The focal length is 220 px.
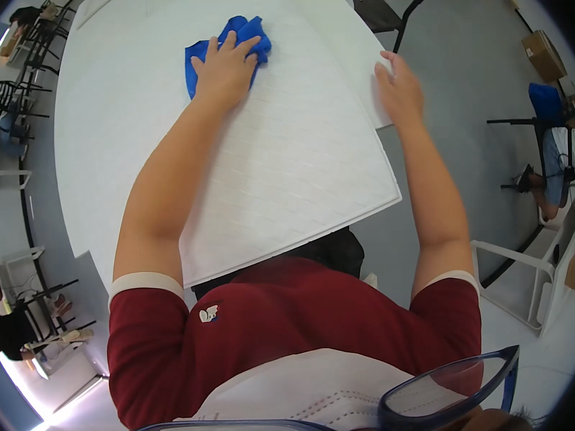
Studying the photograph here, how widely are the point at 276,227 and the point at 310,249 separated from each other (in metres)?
0.182

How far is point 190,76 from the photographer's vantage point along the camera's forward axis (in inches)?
10.77

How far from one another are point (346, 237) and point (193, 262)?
0.354 m

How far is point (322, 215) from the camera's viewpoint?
301 millimetres

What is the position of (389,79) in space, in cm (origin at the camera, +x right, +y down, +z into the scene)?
(15.0, -19.4, 24.9)

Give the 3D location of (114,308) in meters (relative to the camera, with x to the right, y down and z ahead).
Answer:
(-0.173, 0.096, 0.158)

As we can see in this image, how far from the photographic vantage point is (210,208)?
0.995 feet

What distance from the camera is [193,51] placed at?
267 mm

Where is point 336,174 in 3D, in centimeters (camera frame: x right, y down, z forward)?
(6.7, -5.5, 29.4)

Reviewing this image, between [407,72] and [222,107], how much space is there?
0.264 m

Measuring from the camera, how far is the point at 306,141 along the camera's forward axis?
29.1 centimetres

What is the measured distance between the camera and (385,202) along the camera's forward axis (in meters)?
0.292

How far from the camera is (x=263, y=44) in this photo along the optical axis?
0.253 metres

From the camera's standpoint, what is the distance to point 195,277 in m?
0.318

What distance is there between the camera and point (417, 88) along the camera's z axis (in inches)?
9.55
